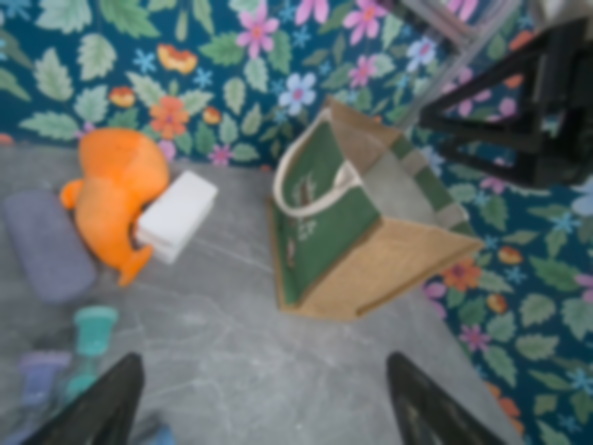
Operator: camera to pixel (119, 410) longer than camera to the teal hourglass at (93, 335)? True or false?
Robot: false
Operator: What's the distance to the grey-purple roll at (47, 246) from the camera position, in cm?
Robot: Depth: 25.9 cm.
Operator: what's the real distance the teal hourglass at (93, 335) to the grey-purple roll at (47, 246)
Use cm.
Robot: Close to 11.3 cm.
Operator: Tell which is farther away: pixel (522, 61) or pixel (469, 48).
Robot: Pixel (469, 48) is deeper.
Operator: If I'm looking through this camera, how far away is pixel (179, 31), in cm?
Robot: Somewhere near 35.6 cm.
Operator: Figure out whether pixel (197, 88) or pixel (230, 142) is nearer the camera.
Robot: Pixel (197, 88), it seems.
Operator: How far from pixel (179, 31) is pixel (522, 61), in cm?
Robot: Straight line: 40.4 cm.
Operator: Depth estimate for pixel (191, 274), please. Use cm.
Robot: 37.2 cm or so.
